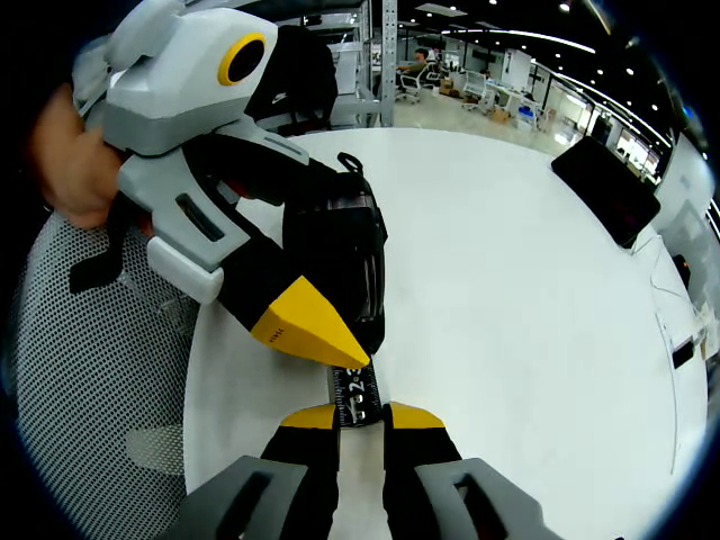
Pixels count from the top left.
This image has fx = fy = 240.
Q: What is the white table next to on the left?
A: The white table is next to a grey mesh surface.
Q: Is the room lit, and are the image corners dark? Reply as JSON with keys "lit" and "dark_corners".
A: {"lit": true, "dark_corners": true}
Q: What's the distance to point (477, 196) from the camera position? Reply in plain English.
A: It's roughly 24.2cm from the lens.
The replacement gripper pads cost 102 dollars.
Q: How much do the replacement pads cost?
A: The replacement pads cost 102 dollars.
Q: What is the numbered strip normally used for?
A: Measuring lengths
